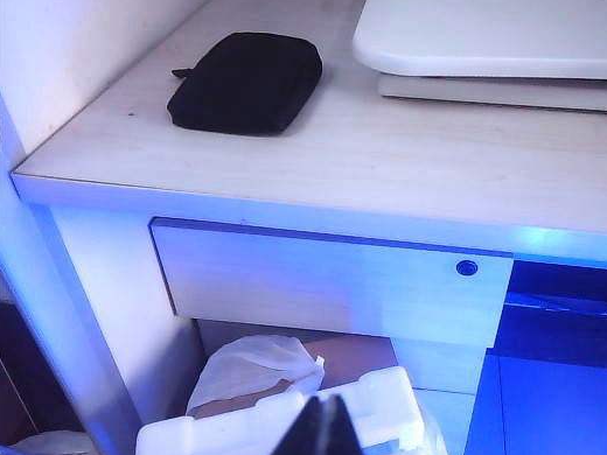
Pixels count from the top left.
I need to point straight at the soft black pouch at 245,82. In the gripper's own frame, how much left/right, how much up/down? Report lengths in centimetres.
To line the gripper up with the soft black pouch at 245,82 in its own frame, it should move 11.0 cm to the left and 5.2 cm down.
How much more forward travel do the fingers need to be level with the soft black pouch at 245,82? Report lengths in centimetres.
Depth-wise, along the approach, the soft black pouch at 245,82 lies in front of the fingers by 37.9 cm.
